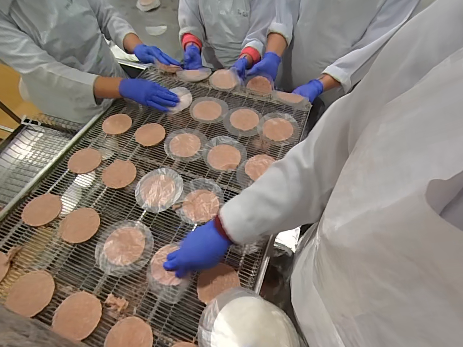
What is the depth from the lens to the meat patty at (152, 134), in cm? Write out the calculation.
Edges: (134, 134), (165, 134)
Actual size across the line of sight ≈ 9.2 cm
Apparent size = 165 - 134 = 31 px
Focal length ≈ 240 px
Distance = focal length · actual size / apparent size = 240 · 9.2 / 31 = 71.2 cm
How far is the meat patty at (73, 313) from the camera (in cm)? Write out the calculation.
Edges: (92, 294), (64, 336)
Actual size across the line of sight ≈ 9.8 cm
Apparent size = √((92 - 64)² + (336 - 294)²) = 50 px
Distance = focal length · actual size / apparent size = 240 · 9.8 / 50 = 47.0 cm
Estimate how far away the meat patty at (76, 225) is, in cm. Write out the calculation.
Edges: (59, 225), (99, 225)
Actual size across the line of sight ≈ 9.4 cm
Apparent size = 99 - 59 = 40 px
Distance = focal length · actual size / apparent size = 240 · 9.4 / 40 = 56.4 cm
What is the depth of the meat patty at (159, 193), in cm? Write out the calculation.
Edges: (134, 190), (183, 190)
Actual size across the line of sight ≈ 12.2 cm
Apparent size = 183 - 134 = 49 px
Distance = focal length · actual size / apparent size = 240 · 12.2 / 49 = 59.8 cm
